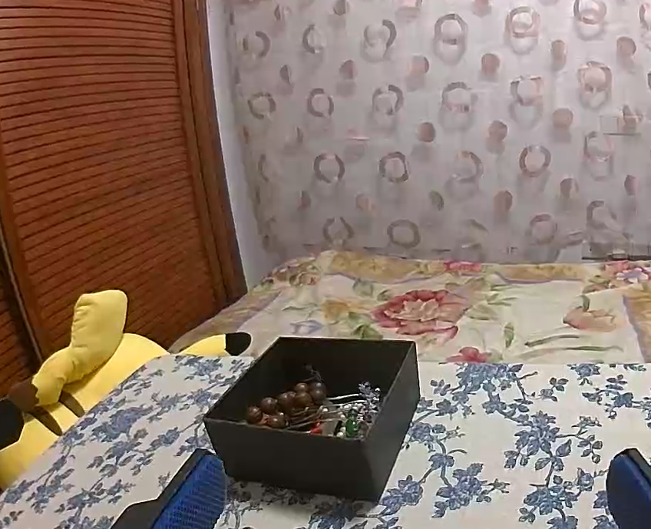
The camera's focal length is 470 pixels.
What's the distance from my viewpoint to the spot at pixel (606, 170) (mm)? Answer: Relative to the camera, the spot at pixel (606, 170) sits at a depth of 1818 mm.
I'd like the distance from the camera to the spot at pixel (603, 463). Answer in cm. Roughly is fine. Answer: Along the camera's viewing axis, the spot at pixel (603, 463) is 26 cm out.
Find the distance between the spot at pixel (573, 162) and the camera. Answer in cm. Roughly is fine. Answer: Looking through the camera, the spot at pixel (573, 162) is about 187 cm away.
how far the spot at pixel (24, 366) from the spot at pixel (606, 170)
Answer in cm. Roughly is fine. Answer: The real-world distance between the spot at pixel (24, 366) and the spot at pixel (606, 170) is approximately 222 cm.
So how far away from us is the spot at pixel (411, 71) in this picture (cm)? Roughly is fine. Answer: Looking through the camera, the spot at pixel (411, 71) is about 203 cm away.
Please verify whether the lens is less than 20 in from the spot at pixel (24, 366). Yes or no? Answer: no
